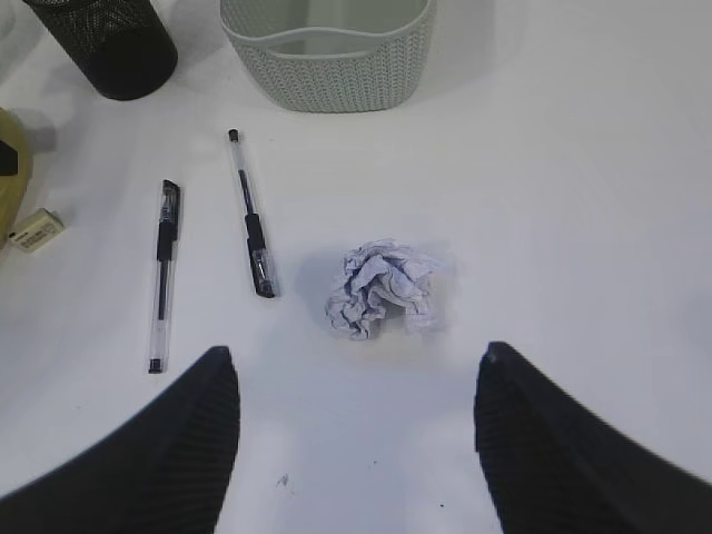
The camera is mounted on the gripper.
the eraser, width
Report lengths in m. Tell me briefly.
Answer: About 0.024 m.
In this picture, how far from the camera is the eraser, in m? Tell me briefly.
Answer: 0.412 m or so.
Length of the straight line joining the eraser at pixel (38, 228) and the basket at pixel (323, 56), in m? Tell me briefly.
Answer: approx 0.249 m
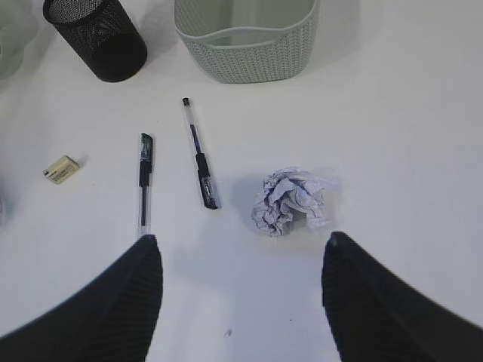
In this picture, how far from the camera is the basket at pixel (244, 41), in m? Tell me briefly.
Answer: 0.365 m or so.
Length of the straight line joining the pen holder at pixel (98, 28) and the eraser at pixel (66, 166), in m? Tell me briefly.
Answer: approx 0.161 m
